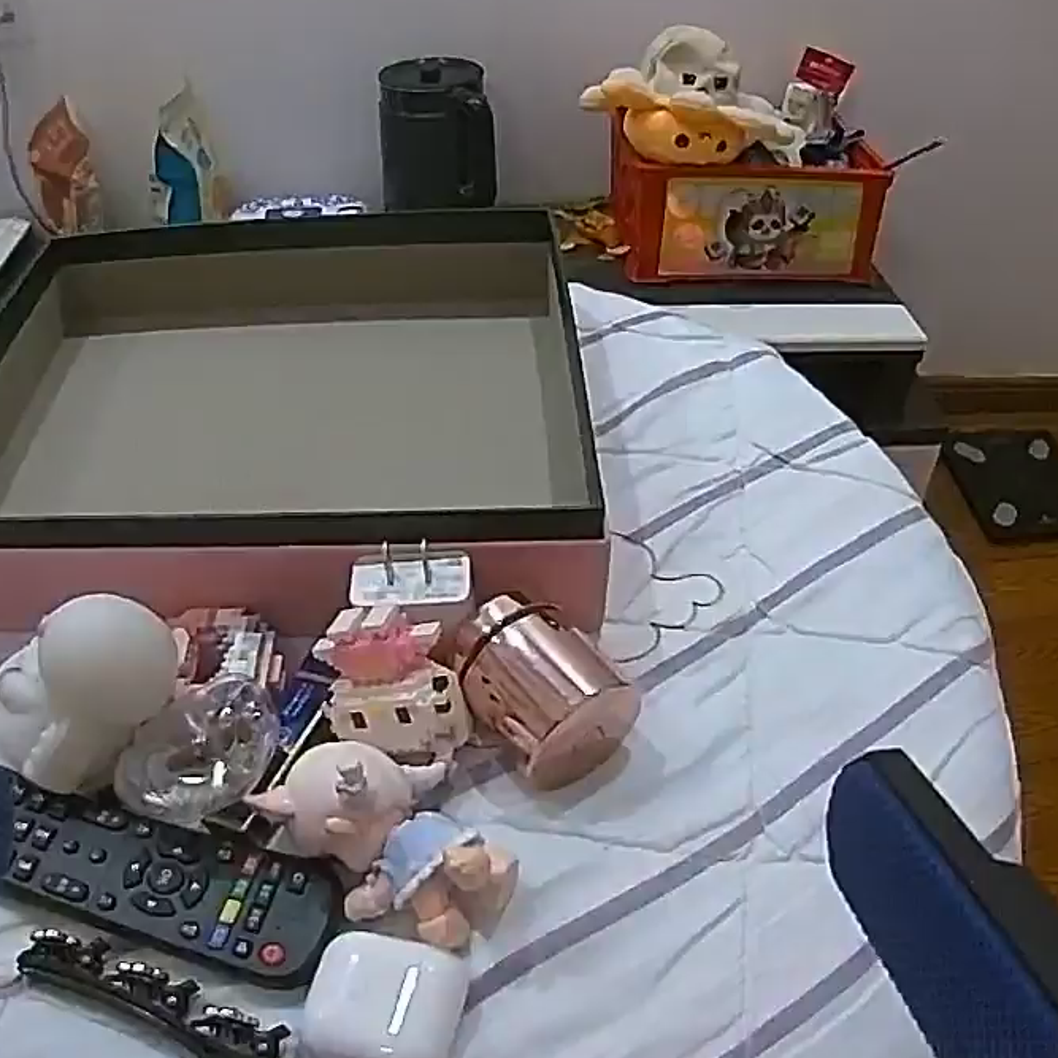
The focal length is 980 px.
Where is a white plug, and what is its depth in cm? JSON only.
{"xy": [413, 581], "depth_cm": 32.2}
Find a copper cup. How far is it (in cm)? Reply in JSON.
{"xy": [552, 689], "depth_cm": 29.1}
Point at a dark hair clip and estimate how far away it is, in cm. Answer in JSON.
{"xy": [164, 998], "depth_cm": 25.1}
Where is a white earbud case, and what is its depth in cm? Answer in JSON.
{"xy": [386, 1006], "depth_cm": 23.7}
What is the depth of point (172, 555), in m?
0.338
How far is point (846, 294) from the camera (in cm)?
111.2
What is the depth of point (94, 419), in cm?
46.9
